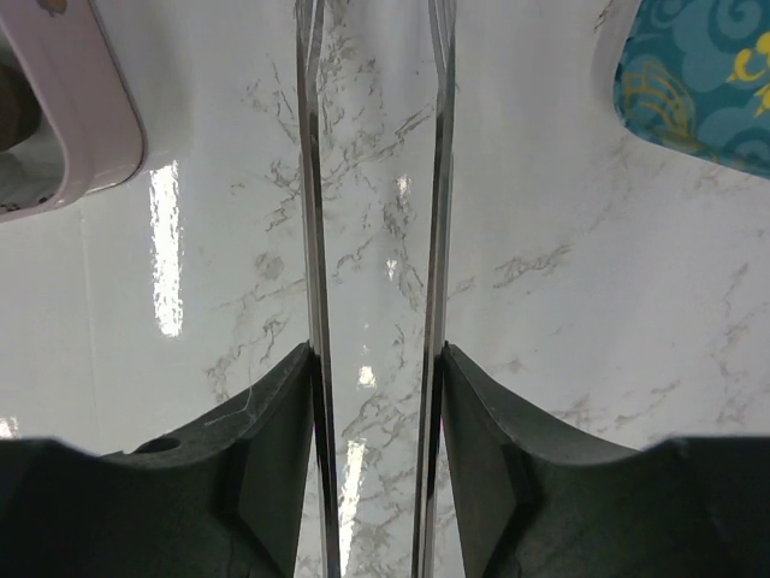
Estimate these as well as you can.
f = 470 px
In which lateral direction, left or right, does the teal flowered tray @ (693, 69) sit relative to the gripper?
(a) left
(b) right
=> (b) right
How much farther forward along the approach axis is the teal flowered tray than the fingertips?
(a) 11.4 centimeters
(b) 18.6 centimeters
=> (a) 11.4 centimeters
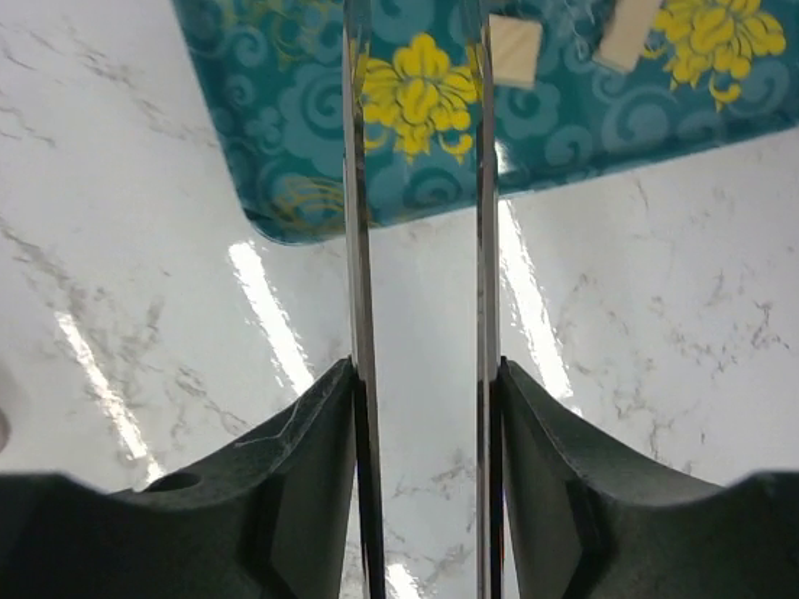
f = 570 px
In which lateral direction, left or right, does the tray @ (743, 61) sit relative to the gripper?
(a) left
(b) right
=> (b) right
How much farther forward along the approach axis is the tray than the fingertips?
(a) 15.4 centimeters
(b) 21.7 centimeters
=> (a) 15.4 centimeters
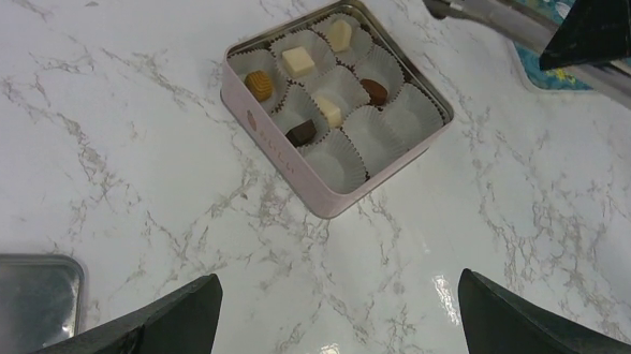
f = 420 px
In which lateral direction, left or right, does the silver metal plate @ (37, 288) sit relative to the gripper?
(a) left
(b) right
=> (a) left
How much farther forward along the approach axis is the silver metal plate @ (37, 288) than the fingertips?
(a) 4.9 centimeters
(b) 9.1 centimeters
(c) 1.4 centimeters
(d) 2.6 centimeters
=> (b) 9.1 centimeters
